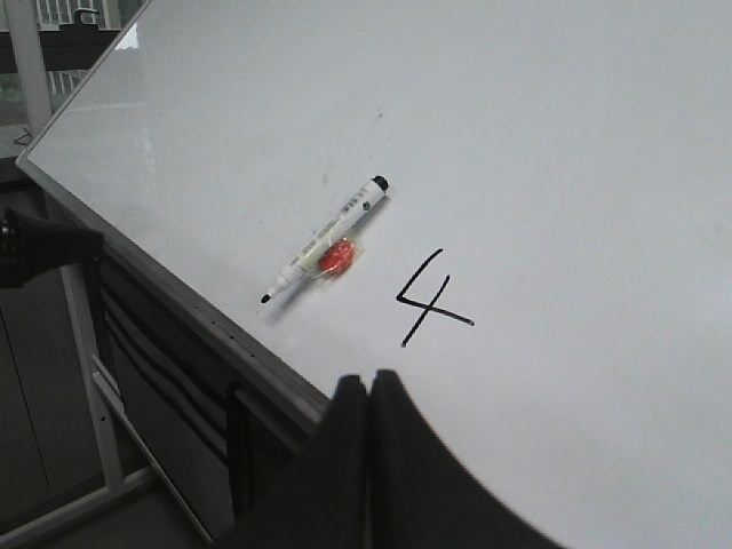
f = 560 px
point-to-point distance the metal stand leg located at <88, 372>–the spot at pixel <452, 70> (cm) ... 103.8
the spot at pixel <195, 216> depth estimate (cm) ... 57.2
depth diff the spot at pixel <126, 390> - the spot at pixel <710, 469> (cm) ... 64.9
depth of the metal stand leg located at <88, 372> (cm) ... 117.3
